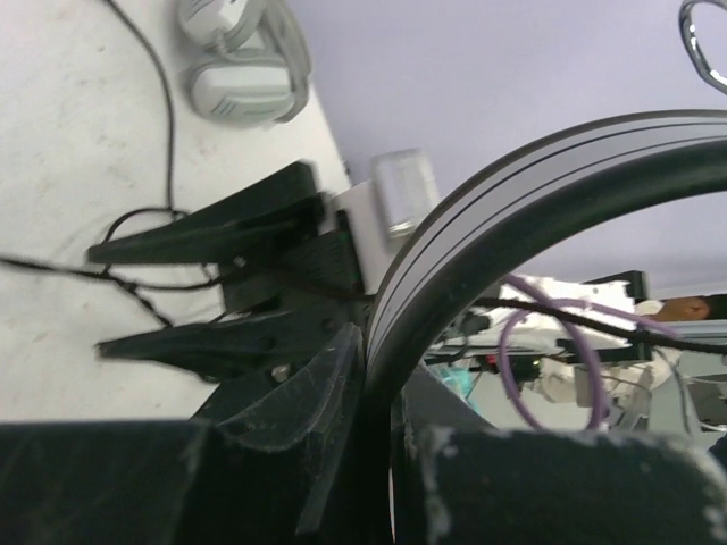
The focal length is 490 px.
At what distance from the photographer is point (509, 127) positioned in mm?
724

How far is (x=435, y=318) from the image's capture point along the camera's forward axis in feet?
0.269

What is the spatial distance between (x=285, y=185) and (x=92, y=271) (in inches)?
10.61

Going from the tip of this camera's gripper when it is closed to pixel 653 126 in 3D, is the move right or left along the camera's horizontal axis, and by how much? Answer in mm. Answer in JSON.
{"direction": "right", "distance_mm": 50}

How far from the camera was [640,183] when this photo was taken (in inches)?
2.86

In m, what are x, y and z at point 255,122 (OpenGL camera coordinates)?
(-0.136, 0.190, -0.633)

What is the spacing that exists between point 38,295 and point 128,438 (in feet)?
1.436

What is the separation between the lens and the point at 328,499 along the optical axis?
6.2cm

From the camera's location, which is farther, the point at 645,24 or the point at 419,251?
the point at 645,24

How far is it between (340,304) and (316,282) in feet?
0.081

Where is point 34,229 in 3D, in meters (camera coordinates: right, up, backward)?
(-0.260, 0.034, -0.403)

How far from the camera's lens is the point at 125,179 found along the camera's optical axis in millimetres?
473

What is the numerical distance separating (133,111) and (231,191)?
134mm

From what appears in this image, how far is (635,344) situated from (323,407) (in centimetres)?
46.2

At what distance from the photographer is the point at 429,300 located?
3.21 inches

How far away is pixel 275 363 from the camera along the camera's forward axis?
0.860 ft

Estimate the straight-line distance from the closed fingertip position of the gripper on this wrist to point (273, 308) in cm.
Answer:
14.8

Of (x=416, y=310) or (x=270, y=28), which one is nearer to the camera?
(x=416, y=310)

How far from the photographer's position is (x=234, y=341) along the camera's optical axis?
0.249 metres

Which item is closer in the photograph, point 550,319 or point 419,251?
point 419,251

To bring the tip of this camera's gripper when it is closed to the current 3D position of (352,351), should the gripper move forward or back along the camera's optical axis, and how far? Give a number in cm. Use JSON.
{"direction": "back", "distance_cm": 3.4}

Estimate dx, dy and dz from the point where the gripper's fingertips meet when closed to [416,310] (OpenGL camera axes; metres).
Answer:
(0.005, 0.012, 0.066)

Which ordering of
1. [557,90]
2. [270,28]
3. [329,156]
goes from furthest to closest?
[329,156], [557,90], [270,28]

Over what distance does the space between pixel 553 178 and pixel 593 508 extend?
0.067 m

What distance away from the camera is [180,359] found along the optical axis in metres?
0.267

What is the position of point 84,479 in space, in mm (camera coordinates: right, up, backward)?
(-18, -14, -33)

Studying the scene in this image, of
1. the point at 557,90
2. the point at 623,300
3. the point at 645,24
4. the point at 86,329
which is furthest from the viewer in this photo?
the point at 557,90
